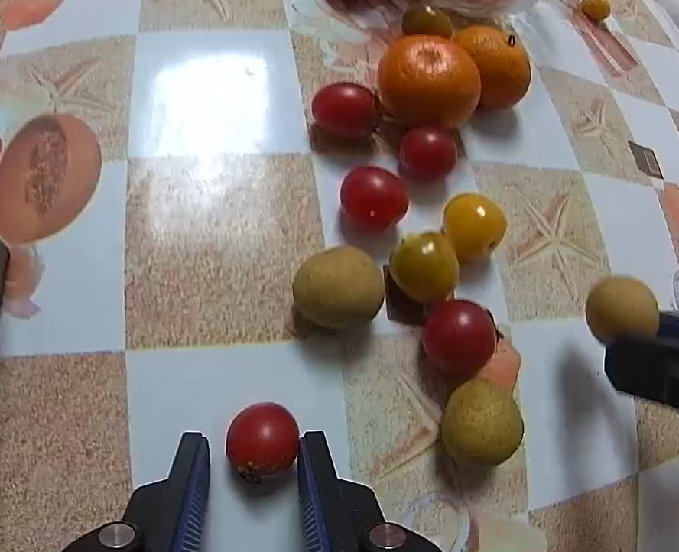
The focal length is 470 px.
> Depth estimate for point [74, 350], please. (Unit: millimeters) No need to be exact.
122
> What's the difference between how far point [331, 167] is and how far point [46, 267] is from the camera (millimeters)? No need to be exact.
36
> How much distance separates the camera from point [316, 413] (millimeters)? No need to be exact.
134
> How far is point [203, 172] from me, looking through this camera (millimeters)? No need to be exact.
151
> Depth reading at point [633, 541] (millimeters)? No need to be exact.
147
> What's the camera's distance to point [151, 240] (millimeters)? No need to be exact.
139
